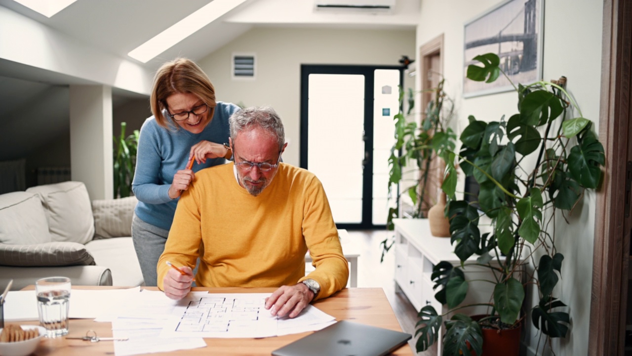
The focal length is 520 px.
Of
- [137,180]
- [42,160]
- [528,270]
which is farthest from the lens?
[42,160]

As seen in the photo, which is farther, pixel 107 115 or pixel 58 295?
pixel 107 115

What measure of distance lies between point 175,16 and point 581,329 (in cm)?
344

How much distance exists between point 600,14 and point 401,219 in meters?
2.40

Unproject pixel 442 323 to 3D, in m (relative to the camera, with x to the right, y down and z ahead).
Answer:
(0.69, 0.79, 2.82)

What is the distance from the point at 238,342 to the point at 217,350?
6 cm

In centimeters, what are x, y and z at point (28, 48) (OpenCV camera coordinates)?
(-158, -71, 284)

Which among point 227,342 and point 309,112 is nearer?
point 227,342

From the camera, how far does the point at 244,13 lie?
5.48m

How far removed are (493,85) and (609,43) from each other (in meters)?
1.31

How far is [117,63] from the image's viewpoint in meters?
4.24

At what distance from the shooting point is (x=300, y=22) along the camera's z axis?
5.70m

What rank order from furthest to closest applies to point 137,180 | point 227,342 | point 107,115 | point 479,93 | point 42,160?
point 42,160 → point 107,115 → point 479,93 → point 137,180 → point 227,342

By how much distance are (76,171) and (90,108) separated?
543 millimetres

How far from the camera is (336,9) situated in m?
5.56

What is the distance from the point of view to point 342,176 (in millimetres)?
6664

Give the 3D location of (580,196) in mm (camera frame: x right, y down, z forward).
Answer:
(1217, 85, 2383)

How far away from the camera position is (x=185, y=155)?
83.0 inches

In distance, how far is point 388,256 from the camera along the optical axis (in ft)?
17.7

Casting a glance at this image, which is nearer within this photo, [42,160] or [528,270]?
[528,270]

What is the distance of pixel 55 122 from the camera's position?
17.0 ft

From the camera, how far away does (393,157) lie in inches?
170

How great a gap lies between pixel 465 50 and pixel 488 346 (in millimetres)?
2330
